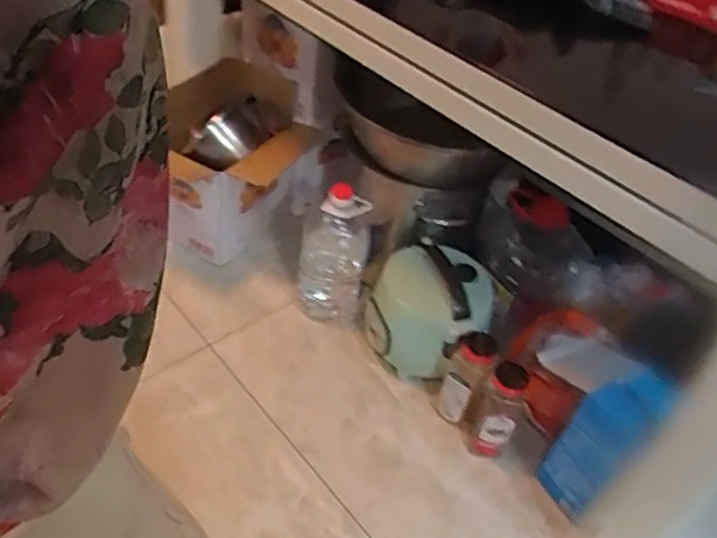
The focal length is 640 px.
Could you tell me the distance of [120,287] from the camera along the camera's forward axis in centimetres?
25.9

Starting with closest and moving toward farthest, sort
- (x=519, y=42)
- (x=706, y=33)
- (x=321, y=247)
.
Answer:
(x=706, y=33) < (x=519, y=42) < (x=321, y=247)

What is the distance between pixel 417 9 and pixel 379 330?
69.6 centimetres

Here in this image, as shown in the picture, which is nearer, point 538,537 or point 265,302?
point 538,537

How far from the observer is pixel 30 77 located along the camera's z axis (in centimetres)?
15.6

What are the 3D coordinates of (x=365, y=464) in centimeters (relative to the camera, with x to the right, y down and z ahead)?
(1.3, 37.5, 124.8)

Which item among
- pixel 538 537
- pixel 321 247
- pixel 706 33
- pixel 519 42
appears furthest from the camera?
pixel 321 247

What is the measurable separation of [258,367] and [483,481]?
1.665 ft

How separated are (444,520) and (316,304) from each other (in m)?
0.539

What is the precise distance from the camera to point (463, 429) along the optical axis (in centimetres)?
131.5

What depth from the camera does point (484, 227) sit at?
139.9cm

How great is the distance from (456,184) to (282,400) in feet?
1.829

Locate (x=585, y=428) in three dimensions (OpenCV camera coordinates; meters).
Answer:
(0.392, 0.275, 1.129)

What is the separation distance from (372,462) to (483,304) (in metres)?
0.378

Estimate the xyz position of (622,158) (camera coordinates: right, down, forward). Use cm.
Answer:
(30.7, -12.9, 75.3)

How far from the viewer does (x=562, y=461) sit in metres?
1.170

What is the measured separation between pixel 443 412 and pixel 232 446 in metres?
0.432

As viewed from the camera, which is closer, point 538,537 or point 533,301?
point 538,537

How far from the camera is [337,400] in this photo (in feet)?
4.379

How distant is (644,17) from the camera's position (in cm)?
96.0

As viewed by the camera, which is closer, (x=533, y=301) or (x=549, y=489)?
(x=549, y=489)

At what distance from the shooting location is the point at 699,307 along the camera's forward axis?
4.219ft

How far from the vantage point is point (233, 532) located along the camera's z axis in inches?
44.05
